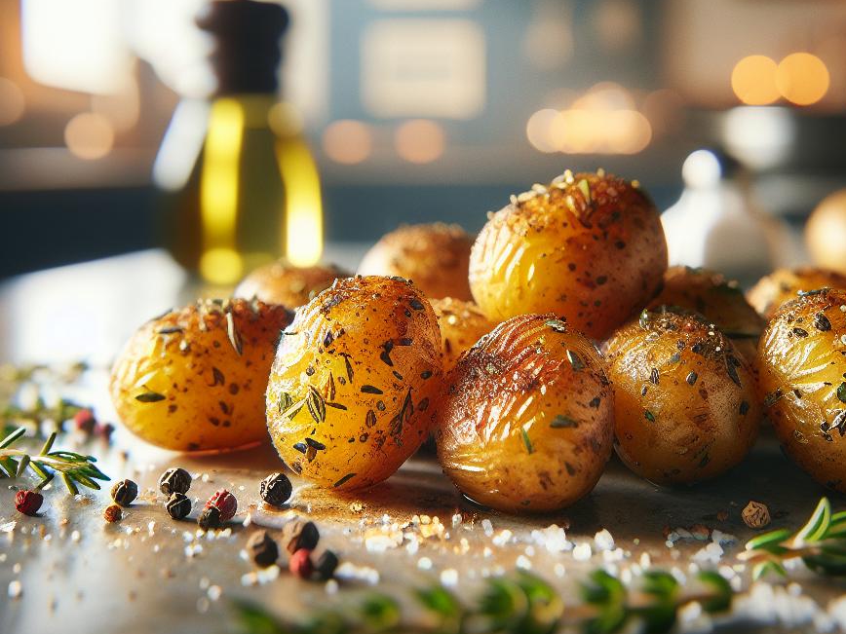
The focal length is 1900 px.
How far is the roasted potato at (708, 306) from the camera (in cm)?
50.0
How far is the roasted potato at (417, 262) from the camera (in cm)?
54.9
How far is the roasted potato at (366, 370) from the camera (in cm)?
44.7
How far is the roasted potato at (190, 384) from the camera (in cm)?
48.2
